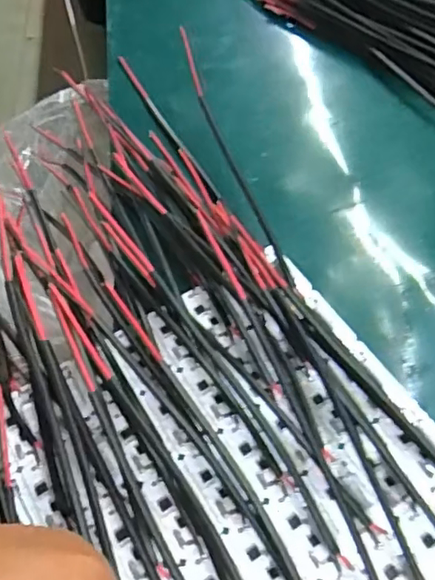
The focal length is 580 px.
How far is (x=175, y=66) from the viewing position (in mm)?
396

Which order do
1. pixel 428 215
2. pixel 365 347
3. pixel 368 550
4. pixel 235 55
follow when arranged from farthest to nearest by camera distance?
pixel 235 55
pixel 428 215
pixel 365 347
pixel 368 550

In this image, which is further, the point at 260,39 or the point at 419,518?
the point at 260,39

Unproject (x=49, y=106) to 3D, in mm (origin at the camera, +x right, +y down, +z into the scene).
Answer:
(-142, -157, 493)

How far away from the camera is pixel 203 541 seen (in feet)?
0.789

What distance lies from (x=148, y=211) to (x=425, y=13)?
0.236 meters

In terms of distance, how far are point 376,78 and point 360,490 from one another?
0.272m

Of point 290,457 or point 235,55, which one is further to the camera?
point 235,55

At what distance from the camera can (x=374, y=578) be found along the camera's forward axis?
0.231 meters

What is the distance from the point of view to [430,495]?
0.245m

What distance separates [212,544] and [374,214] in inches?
7.42

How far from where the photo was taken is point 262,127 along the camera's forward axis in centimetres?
37.1

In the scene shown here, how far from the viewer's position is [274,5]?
0.424 metres

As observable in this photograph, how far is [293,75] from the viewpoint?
0.401 m

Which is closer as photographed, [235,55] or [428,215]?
[428,215]

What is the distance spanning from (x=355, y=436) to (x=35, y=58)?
159.1 centimetres

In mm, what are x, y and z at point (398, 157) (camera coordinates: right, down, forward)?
(111, -82, 346)

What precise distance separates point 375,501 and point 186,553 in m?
0.078

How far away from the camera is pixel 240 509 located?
247mm

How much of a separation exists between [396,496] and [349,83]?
0.267 meters

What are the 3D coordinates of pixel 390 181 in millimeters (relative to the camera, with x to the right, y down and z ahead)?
(102, -64, 335)

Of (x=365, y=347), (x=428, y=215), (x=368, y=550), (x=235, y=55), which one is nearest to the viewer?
(x=368, y=550)

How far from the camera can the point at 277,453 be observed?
0.841ft
